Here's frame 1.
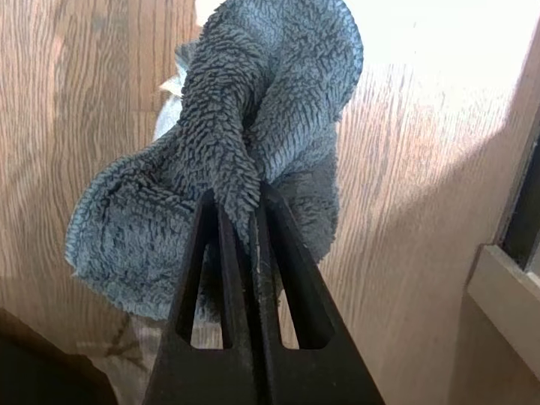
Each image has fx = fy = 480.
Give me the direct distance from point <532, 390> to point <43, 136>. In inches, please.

Close to 26 inches.

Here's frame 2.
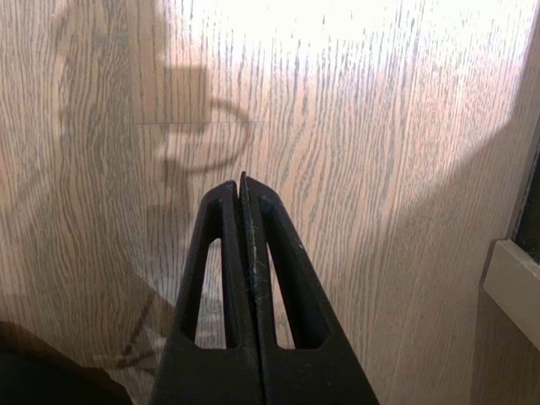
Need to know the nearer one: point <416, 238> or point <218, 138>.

Point <218, 138> sits closer.

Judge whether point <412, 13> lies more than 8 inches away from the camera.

yes

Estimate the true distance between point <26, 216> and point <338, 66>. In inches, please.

Best guess: 13 inches.

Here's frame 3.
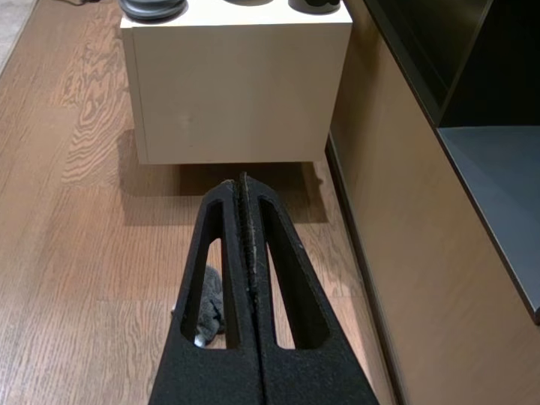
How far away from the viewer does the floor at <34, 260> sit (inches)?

About 36 inches.

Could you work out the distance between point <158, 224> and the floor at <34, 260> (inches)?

Roughly 10 inches in a straight line.

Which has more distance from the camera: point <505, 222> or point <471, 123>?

Looks like point <471, 123>.

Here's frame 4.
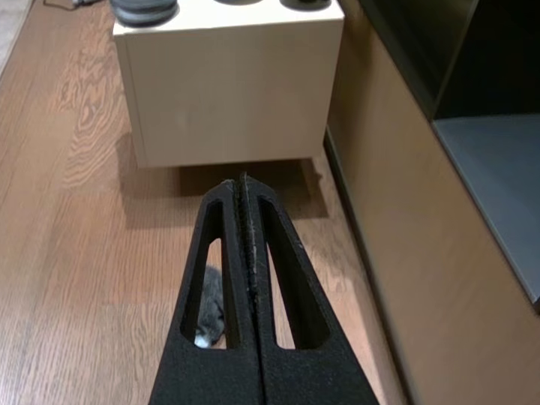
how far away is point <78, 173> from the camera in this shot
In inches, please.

Approximately 43 inches.

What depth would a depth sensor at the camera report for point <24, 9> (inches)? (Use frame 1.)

About 16 inches.

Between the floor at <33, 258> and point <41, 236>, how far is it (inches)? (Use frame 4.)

I get 2 inches.

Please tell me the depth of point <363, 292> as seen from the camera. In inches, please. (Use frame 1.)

It's roughly 22 inches from the lens.

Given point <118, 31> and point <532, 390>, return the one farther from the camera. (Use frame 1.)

Point <532, 390>.

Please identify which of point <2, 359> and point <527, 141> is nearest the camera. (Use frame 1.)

Point <2, 359> sits closer.

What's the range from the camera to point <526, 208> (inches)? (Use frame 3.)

Around 23 inches.

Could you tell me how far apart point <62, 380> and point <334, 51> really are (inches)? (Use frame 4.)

I get 29 inches.

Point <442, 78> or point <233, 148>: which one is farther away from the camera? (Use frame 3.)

That's point <233, 148>.

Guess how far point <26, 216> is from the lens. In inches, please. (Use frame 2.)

Approximately 18 inches.

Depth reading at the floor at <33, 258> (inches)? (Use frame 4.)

Somewhere near 37 inches.

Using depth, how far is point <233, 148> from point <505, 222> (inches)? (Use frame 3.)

About 21 inches.

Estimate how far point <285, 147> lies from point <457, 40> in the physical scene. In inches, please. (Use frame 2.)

Close to 7 inches.

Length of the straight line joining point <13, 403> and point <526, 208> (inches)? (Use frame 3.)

It comes to 30 inches.

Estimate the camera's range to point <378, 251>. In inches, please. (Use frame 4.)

35 inches, roughly.

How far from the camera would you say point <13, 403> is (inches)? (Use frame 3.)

Roughly 28 inches from the viewpoint.

